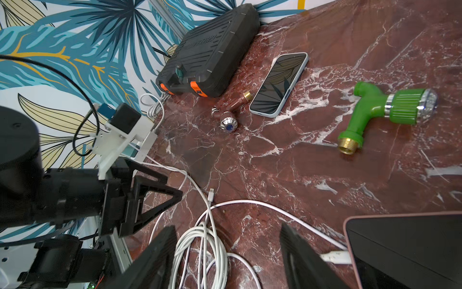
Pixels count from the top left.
Prompt: If you measured the phone @ (270, 98) with a tape, what would you get along its longest side, in centimetres? Return JSON.
Response: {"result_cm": 15.5}

